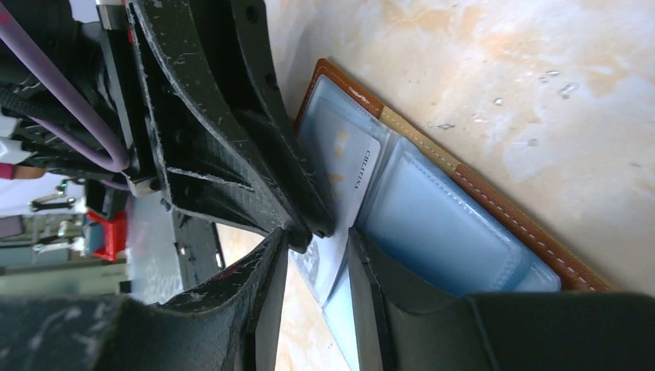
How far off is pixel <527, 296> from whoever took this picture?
I'd estimate 3.4 centimeters.
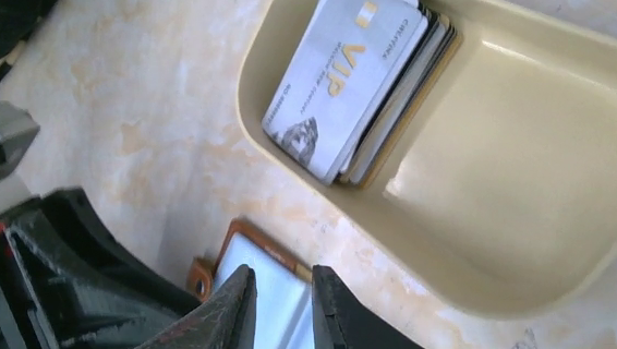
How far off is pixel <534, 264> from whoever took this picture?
I'd estimate 19.3 centimeters.
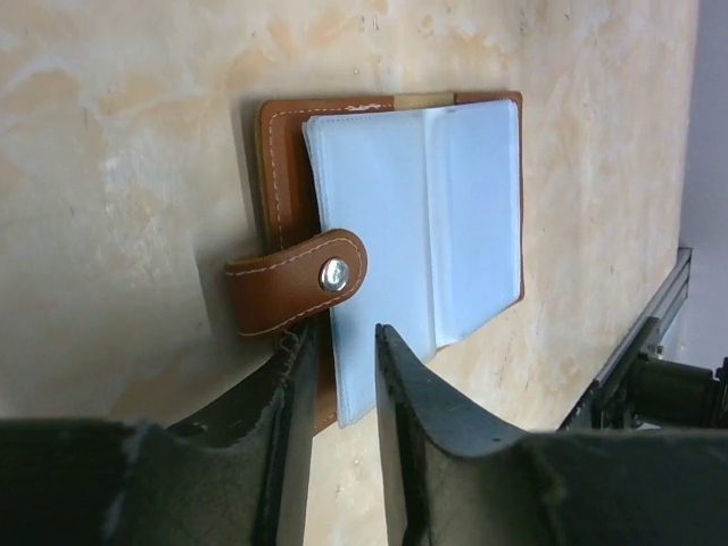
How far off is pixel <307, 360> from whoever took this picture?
I'd estimate 12.8 centimeters.
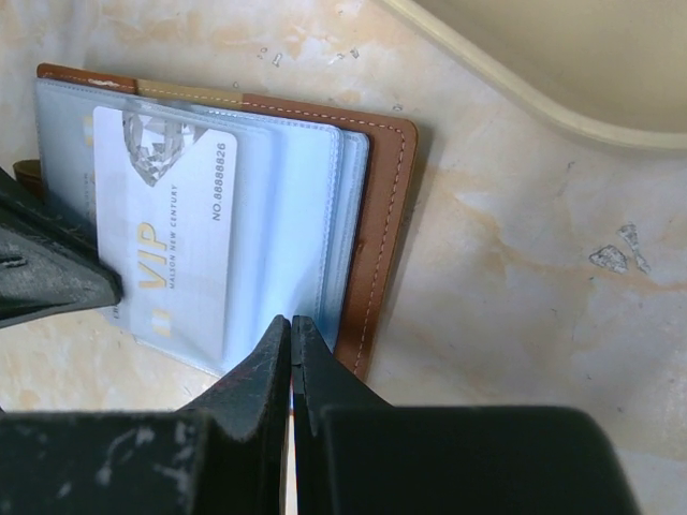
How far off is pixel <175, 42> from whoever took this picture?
I'd estimate 17.2 centimeters.
